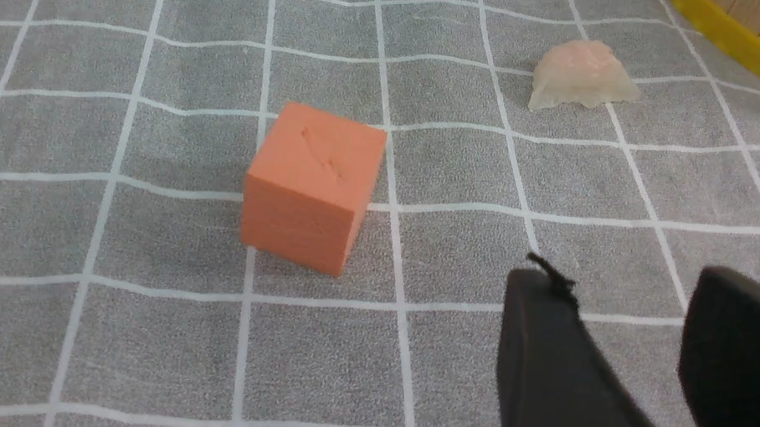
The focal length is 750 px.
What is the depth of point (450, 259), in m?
0.25
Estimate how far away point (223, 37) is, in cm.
31.2
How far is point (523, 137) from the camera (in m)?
0.29
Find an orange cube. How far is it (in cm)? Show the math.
Position in the image: (314, 170)
Opposite edges: (283, 258), (333, 115)
Size in the image = √((333 - 283)² + (258 - 115)²) = 151 px
True size ≈ 4.7 cm
Distance = focal length · true size / size in the image = 750 · 4.7 / 151 = 23.3 cm
